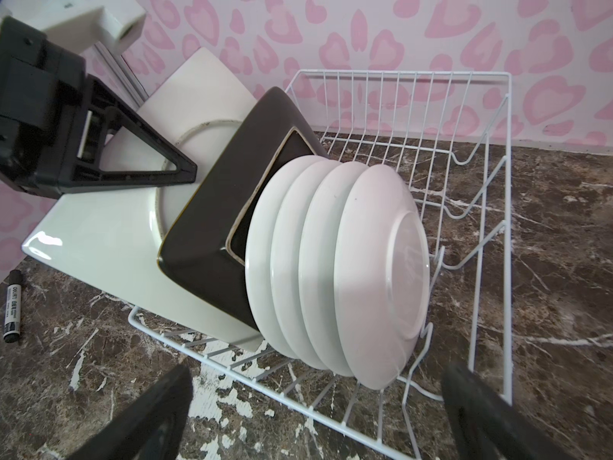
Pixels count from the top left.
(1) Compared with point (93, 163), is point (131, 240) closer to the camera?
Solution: No.
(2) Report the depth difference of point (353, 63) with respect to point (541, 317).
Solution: 6.8 in.
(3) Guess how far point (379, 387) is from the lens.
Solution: 8.6 in.
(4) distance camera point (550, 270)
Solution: 12.3 in.
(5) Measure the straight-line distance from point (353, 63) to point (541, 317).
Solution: 17.8 in.
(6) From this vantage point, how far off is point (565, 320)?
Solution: 11.1 in.
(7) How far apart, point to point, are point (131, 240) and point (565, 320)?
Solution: 17.4 in.
